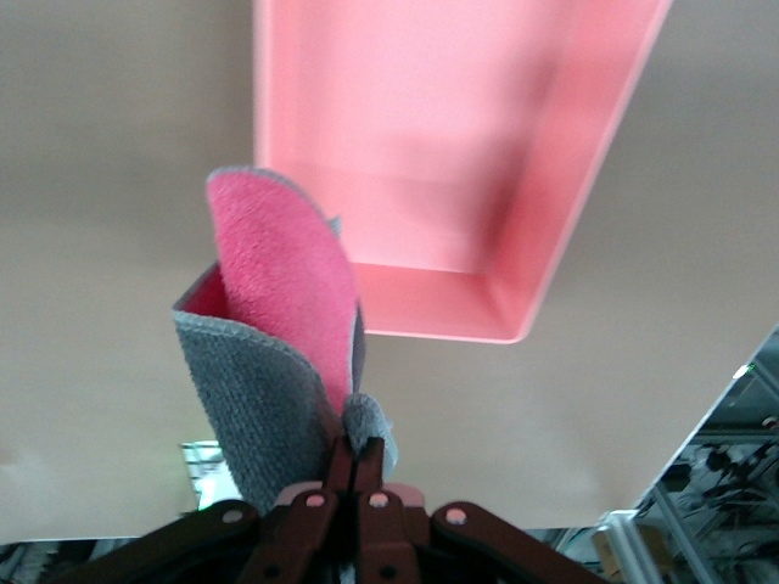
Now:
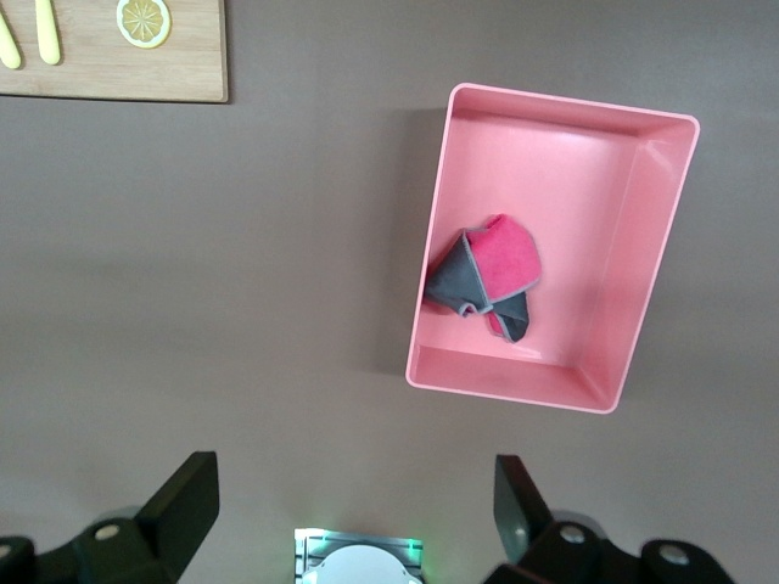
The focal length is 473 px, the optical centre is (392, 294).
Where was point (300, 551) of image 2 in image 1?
[190, 462]
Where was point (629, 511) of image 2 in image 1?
[531, 406]
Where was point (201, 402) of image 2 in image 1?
[20, 332]
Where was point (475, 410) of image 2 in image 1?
hidden
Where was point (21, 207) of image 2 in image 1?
out of view
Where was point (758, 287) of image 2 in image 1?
[707, 178]
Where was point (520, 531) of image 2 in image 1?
on the gripper
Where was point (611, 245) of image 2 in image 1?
[537, 123]
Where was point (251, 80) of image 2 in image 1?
out of view
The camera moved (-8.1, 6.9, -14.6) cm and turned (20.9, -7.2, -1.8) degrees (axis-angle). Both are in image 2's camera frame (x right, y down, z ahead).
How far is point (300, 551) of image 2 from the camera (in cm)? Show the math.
Same point in image 1: (190, 462)
Lens distortion: small
With the camera's turn undone = (190, 462) rotated by (-20.9, 7.2, 1.8) degrees = (212, 673)
Disparity in y = 673 − 551 = 122 px
Pixels from centre = 673 − 294 = 379 px
Depth = (focal length × move down − pixels from centre × move ahead) / disparity = (473 × 6.9 − 379 × (-14.6)) / 122 = (3263.7 − (-5533.4)) / 122 = 8797.1 / 122 = 72.1 cm
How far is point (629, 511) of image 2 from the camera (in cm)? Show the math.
Same point in image 1: (531, 406)
Lens distortion: small
With the camera's turn undone = (531, 406) rotated by (-20.9, 7.2, 1.8) degrees = (624, 635)
Disparity in y = 635 − 511 = 124 px
Pixels from centre = 635 − 294 = 341 px
Depth = (focal length × move down − pixels from centre × move ahead) / disparity = (473 × 6.9 − 341 × (-14.6)) / 124 = (3263.7 − (-4978.6)) / 124 = 8242.3 / 124 = 66.5 cm
